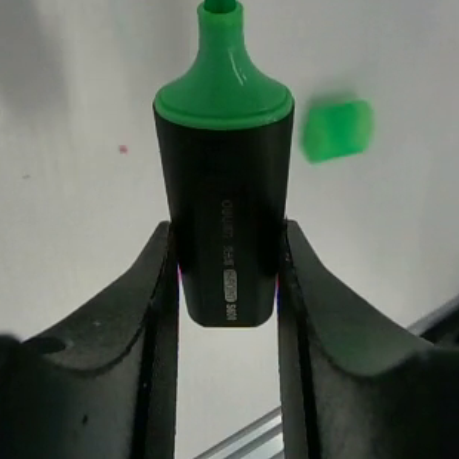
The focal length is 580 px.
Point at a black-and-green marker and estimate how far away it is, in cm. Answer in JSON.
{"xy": [224, 113], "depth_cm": 10.7}
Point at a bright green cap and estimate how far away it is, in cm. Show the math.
Pixel: (339, 128)
Edge pixels: (333, 104), (341, 155)
Apparent span = √((341 − 333)² + (155 − 104)²) = 52 px
Actual span ≈ 2.4 cm
Depth = focal length × actual span / apparent span = 580 × 2.4 / 52 = 26.8 cm
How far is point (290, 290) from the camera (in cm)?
10.2
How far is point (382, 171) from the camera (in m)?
0.317
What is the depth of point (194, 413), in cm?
31.1
